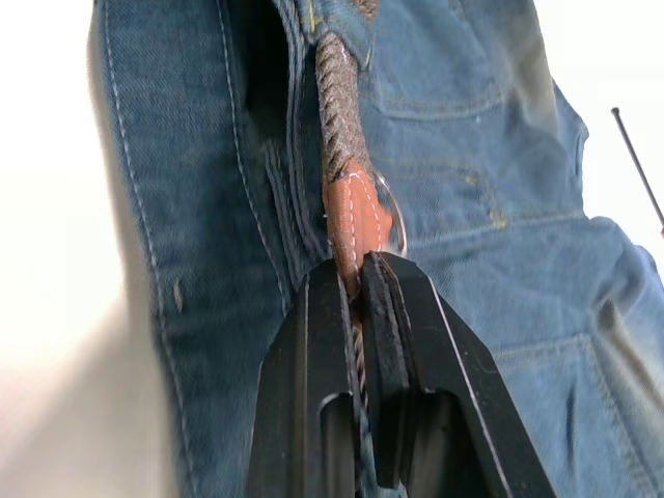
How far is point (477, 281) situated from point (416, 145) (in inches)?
3.27

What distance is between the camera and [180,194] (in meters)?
0.129

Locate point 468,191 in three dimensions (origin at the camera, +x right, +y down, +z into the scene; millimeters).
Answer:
(81, -34, 244)

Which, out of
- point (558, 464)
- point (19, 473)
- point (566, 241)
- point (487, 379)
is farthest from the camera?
point (566, 241)

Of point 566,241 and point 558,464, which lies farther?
point 566,241

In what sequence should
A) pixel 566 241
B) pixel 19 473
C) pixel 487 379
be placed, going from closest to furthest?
pixel 487 379, pixel 19 473, pixel 566 241

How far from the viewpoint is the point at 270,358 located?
0.215 ft

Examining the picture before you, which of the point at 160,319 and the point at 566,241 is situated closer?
the point at 160,319

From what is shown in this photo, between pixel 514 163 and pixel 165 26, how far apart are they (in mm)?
252

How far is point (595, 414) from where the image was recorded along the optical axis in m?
0.253

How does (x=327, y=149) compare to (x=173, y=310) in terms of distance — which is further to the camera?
(x=173, y=310)

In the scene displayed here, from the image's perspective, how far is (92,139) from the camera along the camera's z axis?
12.6 cm

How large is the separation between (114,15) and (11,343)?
11.0 centimetres

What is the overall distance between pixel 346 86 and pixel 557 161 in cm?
27.2

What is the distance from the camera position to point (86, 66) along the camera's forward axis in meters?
0.132

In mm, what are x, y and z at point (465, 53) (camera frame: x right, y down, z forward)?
(99, -147, 303)

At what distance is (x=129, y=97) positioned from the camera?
0.430 ft

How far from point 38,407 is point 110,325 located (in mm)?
25

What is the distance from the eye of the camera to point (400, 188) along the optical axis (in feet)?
0.675

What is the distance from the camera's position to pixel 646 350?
0.336 meters

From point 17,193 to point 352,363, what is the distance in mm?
108

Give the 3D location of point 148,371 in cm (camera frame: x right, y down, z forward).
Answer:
(-5.2, 3.5, 11.4)

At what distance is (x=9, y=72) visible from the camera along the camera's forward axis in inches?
4.66
